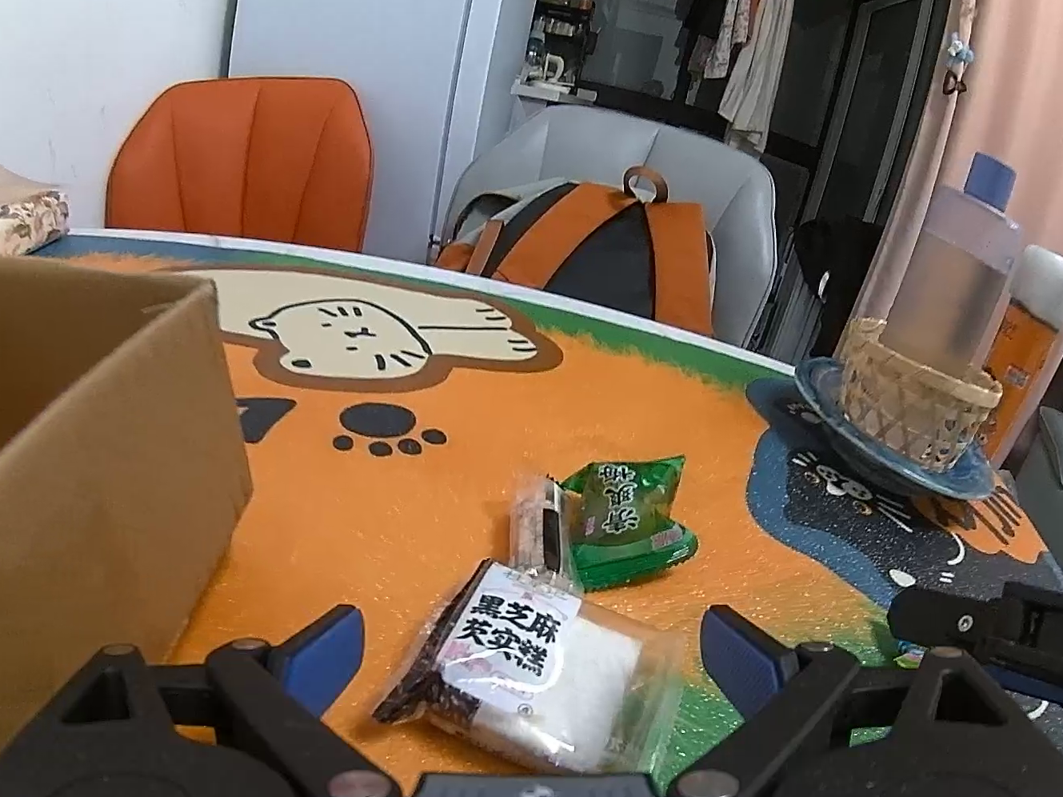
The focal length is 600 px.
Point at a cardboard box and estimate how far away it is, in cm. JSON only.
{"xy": [61, 450], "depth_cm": 8.9}
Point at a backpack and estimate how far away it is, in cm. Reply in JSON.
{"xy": [596, 242], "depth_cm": 68.9}
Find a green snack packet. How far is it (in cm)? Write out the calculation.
Position in the image: (624, 521)
Opposite edges: (620, 462), (638, 581)
Apparent size = √((638 − 620)² + (581 − 462)²) = 120 px
Physical size ≈ 4.6 cm
Depth = focal length × physical size / apparent size = 600 × 4.6 / 120 = 23.0 cm
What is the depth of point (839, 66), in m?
2.268
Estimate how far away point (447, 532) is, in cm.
23.0
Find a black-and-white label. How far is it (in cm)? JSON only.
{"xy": [531, 673], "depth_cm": 15.3}
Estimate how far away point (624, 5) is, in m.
2.430
